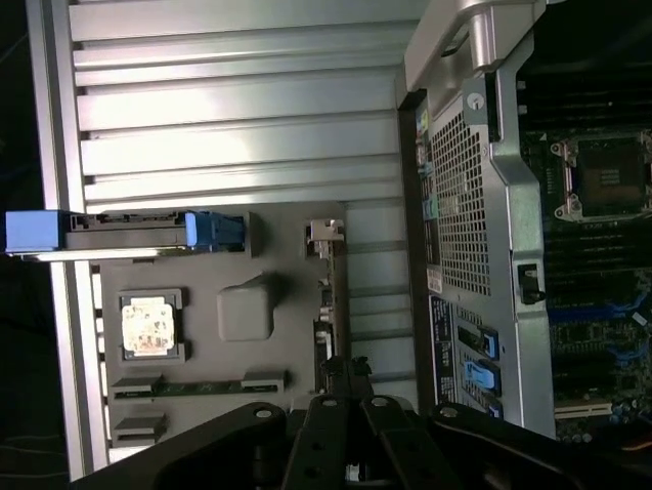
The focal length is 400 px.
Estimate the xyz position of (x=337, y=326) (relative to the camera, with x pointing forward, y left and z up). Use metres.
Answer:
(0.288, -0.008, -0.058)

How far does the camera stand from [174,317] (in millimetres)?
346

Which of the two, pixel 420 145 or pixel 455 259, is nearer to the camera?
pixel 455 259

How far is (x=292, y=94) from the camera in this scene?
36.1cm

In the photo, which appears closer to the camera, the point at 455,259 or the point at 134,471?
the point at 134,471

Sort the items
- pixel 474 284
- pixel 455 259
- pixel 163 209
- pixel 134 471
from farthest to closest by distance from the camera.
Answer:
pixel 163 209, pixel 455 259, pixel 474 284, pixel 134 471

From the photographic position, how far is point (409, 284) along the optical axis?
0.353 metres

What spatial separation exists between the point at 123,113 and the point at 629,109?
0.447m

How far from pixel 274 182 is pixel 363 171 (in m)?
0.080

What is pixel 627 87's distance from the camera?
0.348 meters

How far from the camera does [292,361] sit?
0.362m

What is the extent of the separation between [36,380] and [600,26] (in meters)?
1.453

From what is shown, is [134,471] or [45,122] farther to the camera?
[45,122]

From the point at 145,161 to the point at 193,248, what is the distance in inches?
7.68

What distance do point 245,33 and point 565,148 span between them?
11.74 inches

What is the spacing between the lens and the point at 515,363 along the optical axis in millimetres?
200

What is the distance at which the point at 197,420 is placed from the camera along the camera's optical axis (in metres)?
0.361

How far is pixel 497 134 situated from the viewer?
8.39 inches

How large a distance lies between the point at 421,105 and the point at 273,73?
134 millimetres

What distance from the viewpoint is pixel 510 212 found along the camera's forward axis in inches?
7.72

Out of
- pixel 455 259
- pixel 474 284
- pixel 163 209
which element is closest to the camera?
pixel 474 284

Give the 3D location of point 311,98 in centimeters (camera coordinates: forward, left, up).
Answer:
(36.1, 1.3, 13.0)

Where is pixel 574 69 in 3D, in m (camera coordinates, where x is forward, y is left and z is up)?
(0.344, -0.214, 0.151)
